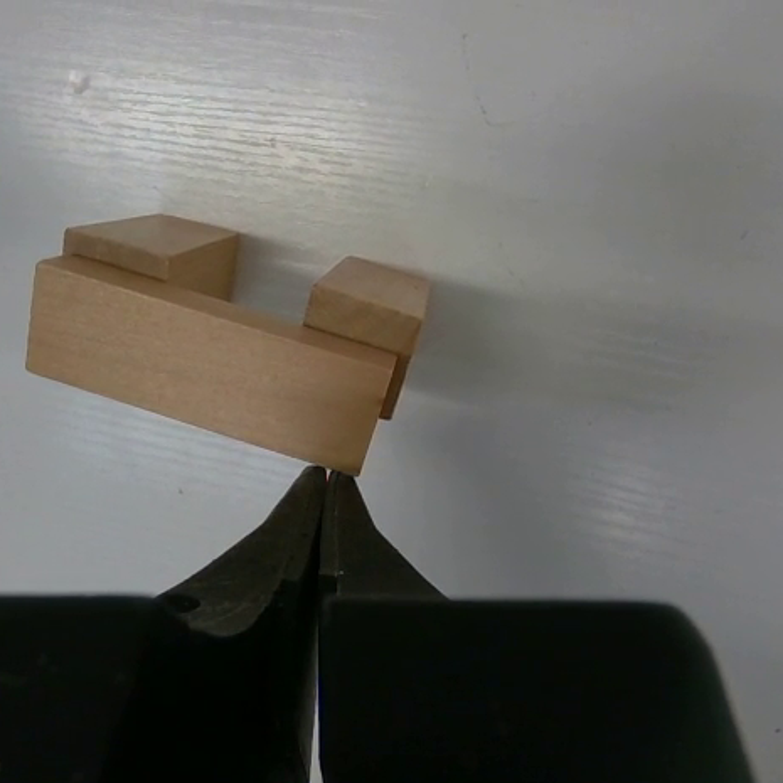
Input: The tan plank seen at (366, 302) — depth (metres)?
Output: 0.138 metres
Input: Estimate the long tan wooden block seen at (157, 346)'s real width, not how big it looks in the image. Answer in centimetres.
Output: 2.6 centimetres
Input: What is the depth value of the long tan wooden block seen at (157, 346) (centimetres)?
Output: 13.4 centimetres
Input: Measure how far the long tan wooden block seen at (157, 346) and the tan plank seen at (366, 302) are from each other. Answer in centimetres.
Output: 4.4 centimetres
